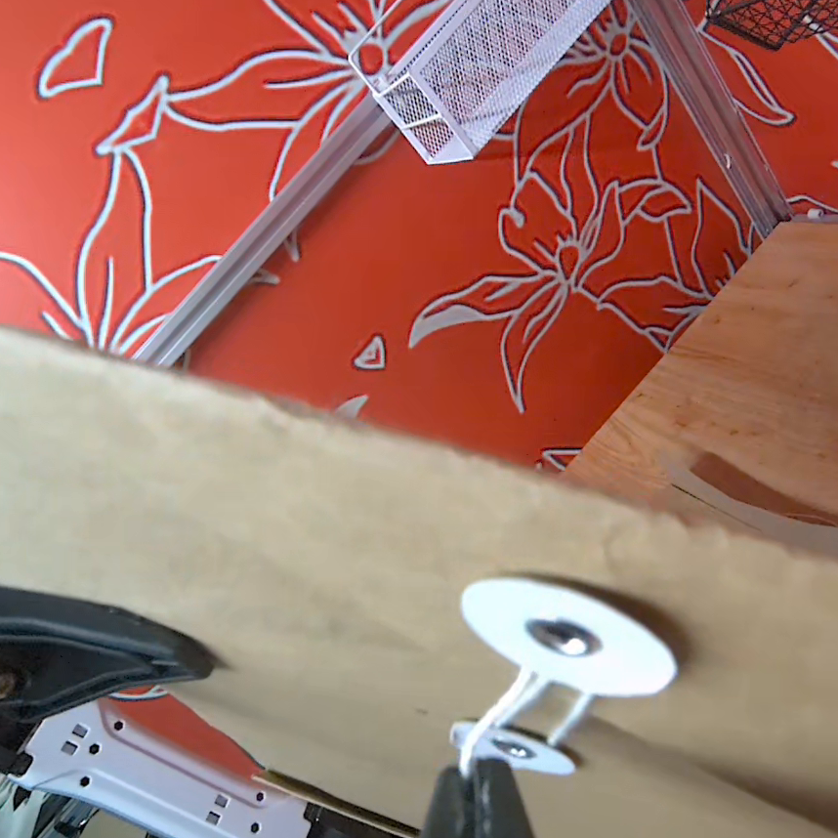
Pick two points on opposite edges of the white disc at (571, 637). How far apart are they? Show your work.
Actual size ≈ 2.5 cm
Endpoints: (463, 594), (672, 678)
Apparent size = sqrt((672 - 463)^2 + (678 - 594)^2) = 225 px
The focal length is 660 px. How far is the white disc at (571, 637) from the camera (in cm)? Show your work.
Depth = focal length * actual size / apparent size = 660 * 2.5 / 225 = 7.3 cm
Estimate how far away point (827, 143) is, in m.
0.714
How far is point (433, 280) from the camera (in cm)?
74.3
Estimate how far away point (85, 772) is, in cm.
43.8
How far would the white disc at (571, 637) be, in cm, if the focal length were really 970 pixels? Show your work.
Depth = focal length * actual size / apparent size = 970 * 2.5 / 225 = 10.8 cm
